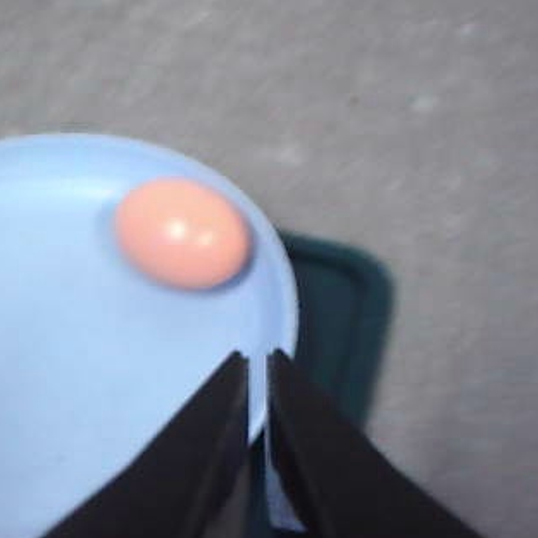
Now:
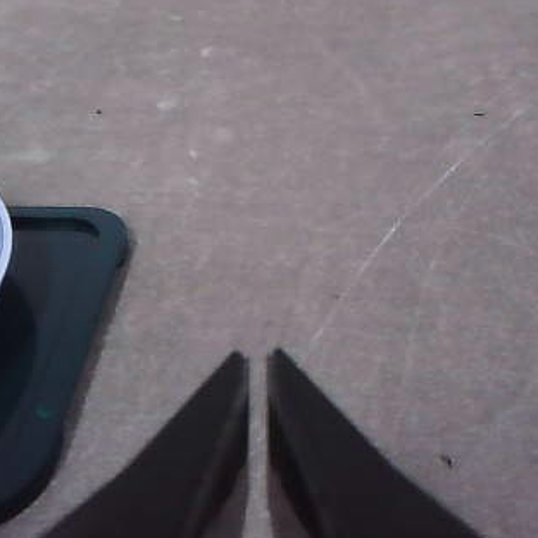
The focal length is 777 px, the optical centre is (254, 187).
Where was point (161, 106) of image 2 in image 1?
[420, 105]
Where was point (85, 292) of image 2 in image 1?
[354, 363]
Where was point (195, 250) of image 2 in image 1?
[462, 323]
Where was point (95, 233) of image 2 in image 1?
[358, 282]
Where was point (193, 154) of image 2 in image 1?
[457, 183]
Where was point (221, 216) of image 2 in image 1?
[489, 280]
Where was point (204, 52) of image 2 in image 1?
[466, 31]
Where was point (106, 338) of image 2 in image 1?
[372, 422]
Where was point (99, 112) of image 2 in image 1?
[353, 103]
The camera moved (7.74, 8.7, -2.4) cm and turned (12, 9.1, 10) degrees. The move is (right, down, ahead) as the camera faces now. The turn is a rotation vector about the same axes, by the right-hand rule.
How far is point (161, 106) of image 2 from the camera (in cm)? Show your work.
Match in image 1: (420, 105)
Lens distortion: small
Corrected for the turn = (420, 105) rotated by (-12, -9.1, -10) degrees = (292, 251)
Shift in y = 251 - 106 = 145 px
Pixels from centre = 251 - 187 = 64 px
Depth = (focal length * move down - pixels from centre * move ahead) / shift = (777 * 8.7 - 64 * (-2.4)) / 145 = (6759.9 - (-153.6)) / 145 = 6913.5 / 145 = 47.7 cm
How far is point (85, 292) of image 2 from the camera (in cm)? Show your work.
Match in image 1: (354, 363)
Lens distortion: small
Corrected for the turn = (354, 363) rotated by (-12, -9.1, -10) degrees = (278, 531)
Shift in y = 531 - 292 = 239 px
Pixels from centre = 531 - 187 = 344 px
Depth = (focal length * move down - pixels from centre * move ahead) / shift = (777 * 8.7 - 344 * (-2.4)) / 239 = (6759.9 - (-825.6)) / 239 = 7585.5 / 239 = 31.7 cm
